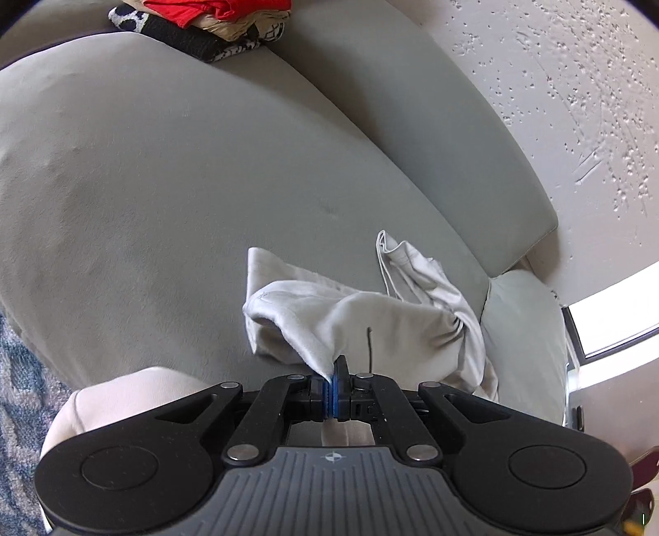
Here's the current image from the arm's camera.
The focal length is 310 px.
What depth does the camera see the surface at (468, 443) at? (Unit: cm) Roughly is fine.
6 cm
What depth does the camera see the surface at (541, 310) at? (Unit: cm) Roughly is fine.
57 cm
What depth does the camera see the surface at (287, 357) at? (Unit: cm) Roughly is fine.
20 cm
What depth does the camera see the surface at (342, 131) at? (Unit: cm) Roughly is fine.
46 cm
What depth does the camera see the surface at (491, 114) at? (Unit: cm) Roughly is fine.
51 cm
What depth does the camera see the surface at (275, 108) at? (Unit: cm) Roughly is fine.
37 cm
